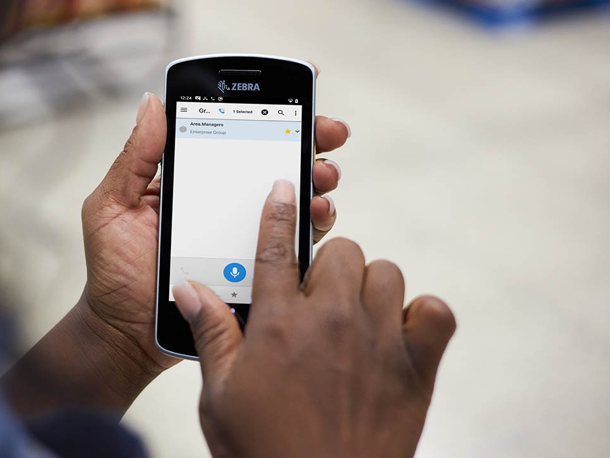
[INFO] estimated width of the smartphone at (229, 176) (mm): 68
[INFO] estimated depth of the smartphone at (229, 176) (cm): 40.2
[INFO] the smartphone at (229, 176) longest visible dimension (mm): 140
